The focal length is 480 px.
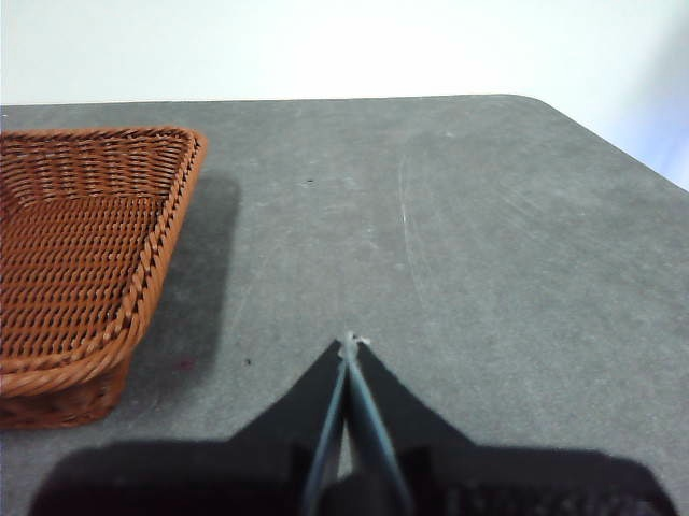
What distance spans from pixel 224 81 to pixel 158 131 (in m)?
0.313

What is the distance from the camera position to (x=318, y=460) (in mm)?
81

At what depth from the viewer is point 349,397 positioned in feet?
0.376

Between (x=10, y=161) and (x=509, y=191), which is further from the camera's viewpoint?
(x=509, y=191)

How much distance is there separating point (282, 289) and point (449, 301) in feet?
0.386

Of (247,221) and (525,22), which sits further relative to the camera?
(525,22)

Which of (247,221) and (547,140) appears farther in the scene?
(547,140)

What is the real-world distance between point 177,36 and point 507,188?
46.7 cm

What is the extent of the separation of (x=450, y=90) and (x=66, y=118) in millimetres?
525

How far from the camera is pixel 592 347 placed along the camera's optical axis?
0.305m

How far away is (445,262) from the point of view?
1.236 ft

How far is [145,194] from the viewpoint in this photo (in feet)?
1.366

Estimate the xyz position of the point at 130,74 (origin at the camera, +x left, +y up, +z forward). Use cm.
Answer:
(29.9, 24.6, 65.7)

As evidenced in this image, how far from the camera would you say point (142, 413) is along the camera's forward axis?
0.835 ft

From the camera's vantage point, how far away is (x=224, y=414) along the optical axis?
0.840ft

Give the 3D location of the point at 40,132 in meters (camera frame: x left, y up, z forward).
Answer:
(0.248, 0.099, 0.387)

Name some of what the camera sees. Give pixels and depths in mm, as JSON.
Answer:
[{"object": "basket", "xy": [75, 247], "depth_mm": 357}]

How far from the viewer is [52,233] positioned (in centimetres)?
37.2
